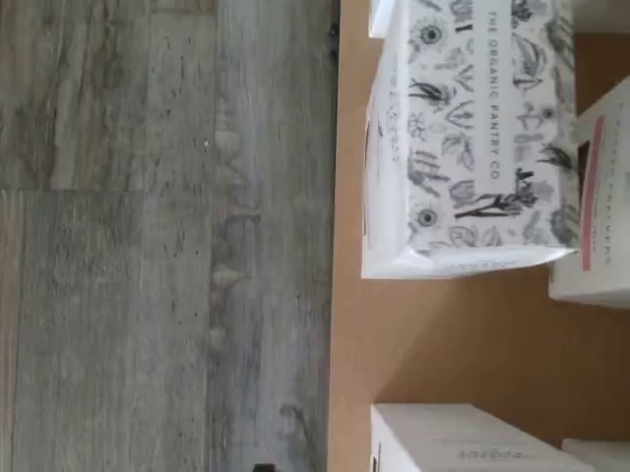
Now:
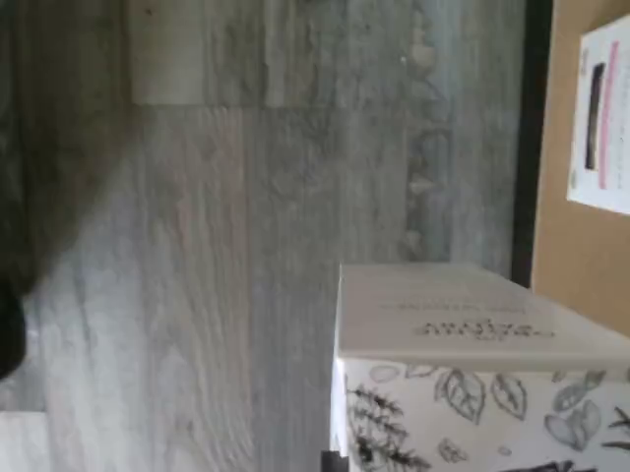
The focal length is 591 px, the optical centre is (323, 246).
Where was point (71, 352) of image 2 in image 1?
out of view
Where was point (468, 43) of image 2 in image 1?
[273, 130]
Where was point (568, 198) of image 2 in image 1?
[362, 277]
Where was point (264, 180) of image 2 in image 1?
[43, 269]
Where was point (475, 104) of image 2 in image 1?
[284, 190]
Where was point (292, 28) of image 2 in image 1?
[87, 110]
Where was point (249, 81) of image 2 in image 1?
[36, 162]
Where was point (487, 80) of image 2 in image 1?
[295, 166]
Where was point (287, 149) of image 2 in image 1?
[73, 235]
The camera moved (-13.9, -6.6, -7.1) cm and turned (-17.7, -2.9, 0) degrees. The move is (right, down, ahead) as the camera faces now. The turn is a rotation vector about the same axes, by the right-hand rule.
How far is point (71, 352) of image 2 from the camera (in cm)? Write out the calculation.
In image 1: out of view, so can't triangulate
Depth by eye ~ 55.5 cm
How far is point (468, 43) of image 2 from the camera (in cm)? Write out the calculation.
In image 1: (273, 130)
Lens distortion: small
With the camera's turn undone = (273, 130) rotated by (17.7, 2.9, 0) degrees = (299, -78)
Shift in x = 299 - 468 = -169 px
Pixels from centre = 299 - 323 = -24 px
Depth = (focal length * move right - pixels from centre * move ahead) / shift = (591 * (-13.9) - (-24) * (-7.1)) / (-169) = (-8214.9 - 170.4) / (-169) = -8385.3 / (-169) = 49.6 cm
